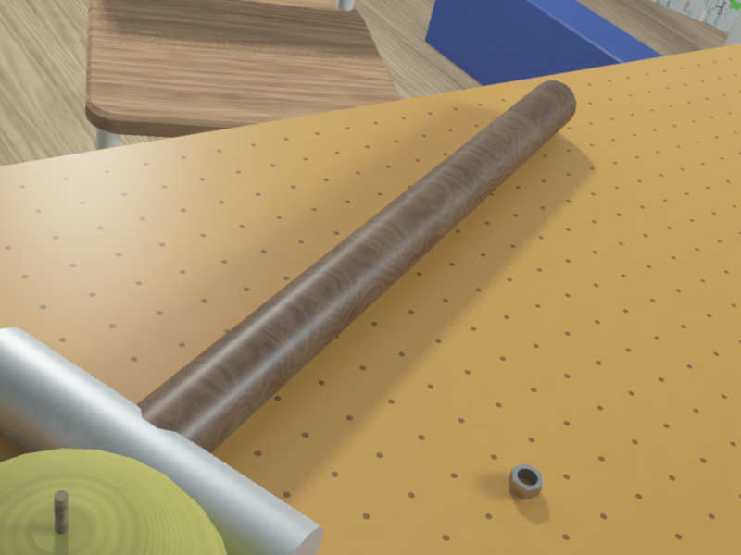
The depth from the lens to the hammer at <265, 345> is 293 mm.
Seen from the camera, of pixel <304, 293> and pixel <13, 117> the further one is pixel <13, 117>.
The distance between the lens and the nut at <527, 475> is 304 mm.
